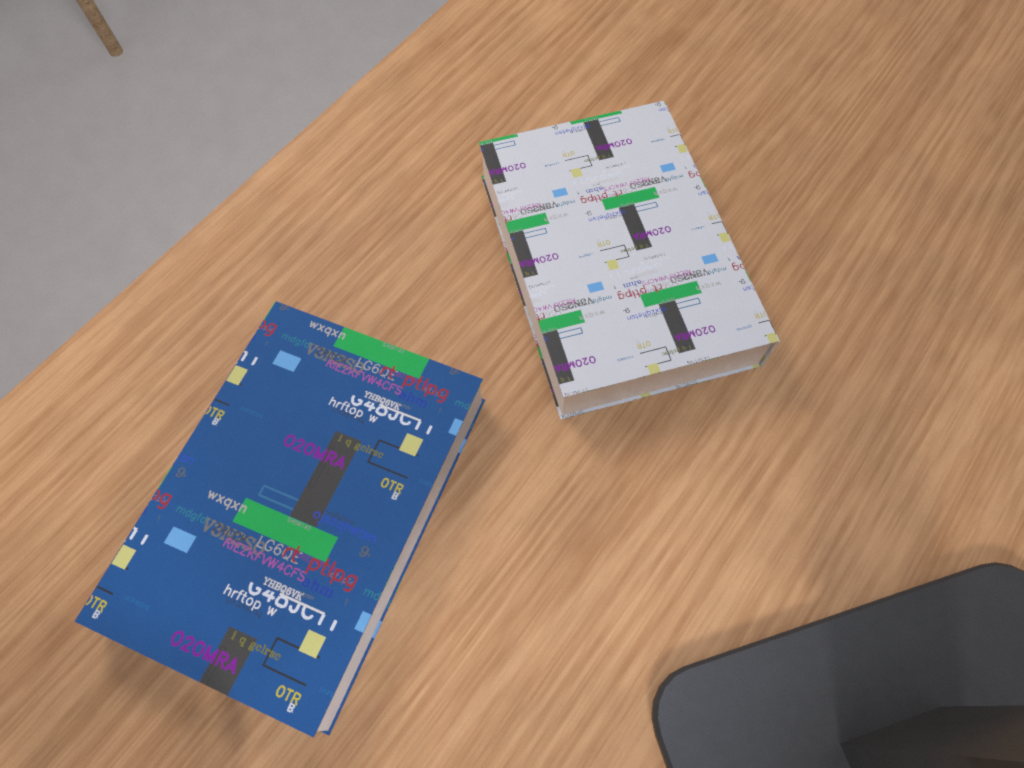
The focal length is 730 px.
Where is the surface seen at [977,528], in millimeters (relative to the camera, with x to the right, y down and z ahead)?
(257, 80, 405)

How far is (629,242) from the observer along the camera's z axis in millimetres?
444

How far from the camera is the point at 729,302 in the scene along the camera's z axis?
16.76 inches

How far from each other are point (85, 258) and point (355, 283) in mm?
1092

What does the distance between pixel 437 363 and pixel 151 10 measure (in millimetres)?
1591

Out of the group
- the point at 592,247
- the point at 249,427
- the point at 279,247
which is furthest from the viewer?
the point at 279,247

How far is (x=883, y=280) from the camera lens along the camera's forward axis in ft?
1.542

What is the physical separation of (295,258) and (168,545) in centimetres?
20.0

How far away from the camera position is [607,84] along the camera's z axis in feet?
1.776

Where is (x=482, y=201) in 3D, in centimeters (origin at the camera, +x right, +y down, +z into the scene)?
(-2.0, -12.4, 49.9)

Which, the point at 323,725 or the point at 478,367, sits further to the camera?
the point at 478,367

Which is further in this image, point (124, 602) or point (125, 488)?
point (125, 488)

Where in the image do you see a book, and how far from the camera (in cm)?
[621, 259], 43.9 cm

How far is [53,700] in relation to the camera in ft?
1.228

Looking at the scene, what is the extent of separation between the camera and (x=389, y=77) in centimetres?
54.7

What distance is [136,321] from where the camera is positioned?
0.464 m

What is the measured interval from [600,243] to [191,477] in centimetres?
26.7

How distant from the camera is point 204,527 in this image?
14.91 inches
